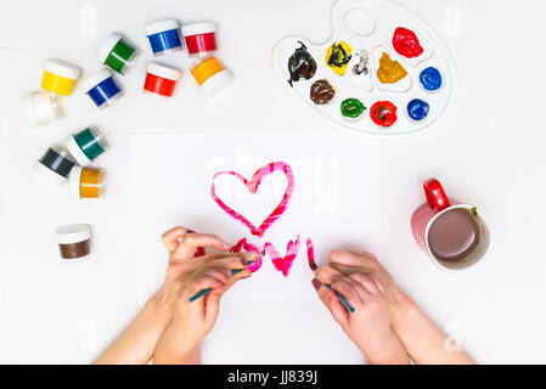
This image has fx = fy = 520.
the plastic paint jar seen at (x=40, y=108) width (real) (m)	0.038
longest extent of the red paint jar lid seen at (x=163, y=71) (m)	0.041
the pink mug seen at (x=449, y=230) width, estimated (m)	0.075
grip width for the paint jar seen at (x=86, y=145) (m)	0.041
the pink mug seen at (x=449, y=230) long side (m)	0.107
